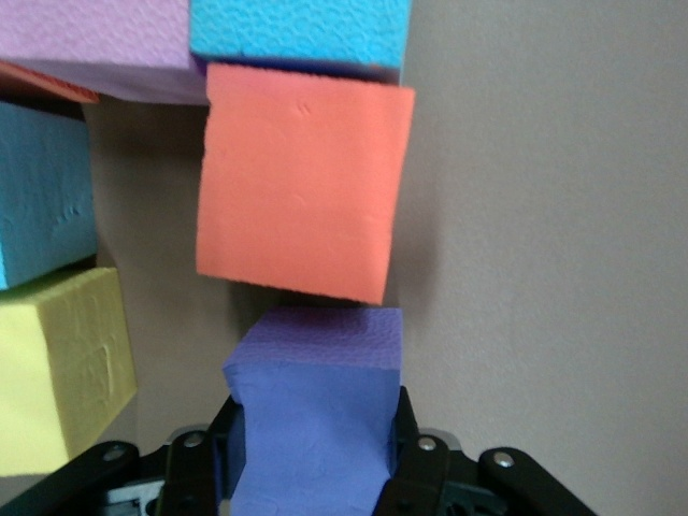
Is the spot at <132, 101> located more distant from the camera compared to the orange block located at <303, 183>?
yes
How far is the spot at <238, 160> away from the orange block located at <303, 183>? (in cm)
2.0 cm
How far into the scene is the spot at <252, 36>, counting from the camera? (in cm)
10.9 cm
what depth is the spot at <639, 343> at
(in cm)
17.7 cm
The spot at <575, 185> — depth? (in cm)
16.6 cm
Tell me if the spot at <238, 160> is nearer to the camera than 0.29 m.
yes
